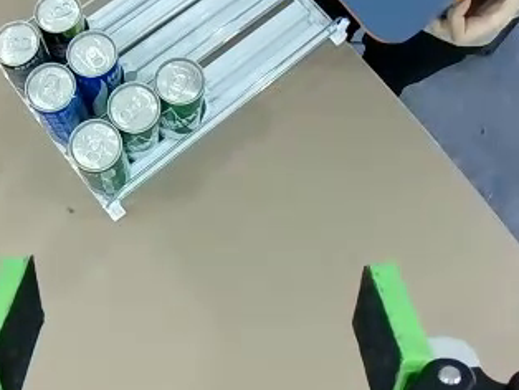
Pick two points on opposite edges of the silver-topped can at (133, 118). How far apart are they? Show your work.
True span ≈ 4.5 cm
Edges: (117, 127), (158, 106)
Span in the image = √((158 − 117)² + (127 − 106)²) = 46 px
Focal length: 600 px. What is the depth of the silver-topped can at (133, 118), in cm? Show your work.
Distance = focal length × true span ÷ span in the image = 600 × 4.5 ÷ 46 = 58.7 cm
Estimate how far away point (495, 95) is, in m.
1.721
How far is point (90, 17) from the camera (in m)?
0.754
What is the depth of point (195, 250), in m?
0.673
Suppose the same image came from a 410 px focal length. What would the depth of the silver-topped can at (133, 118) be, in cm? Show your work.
Distance = focal length × true span ÷ span in the image = 410 × 4.5 ÷ 46 = 40.1 cm
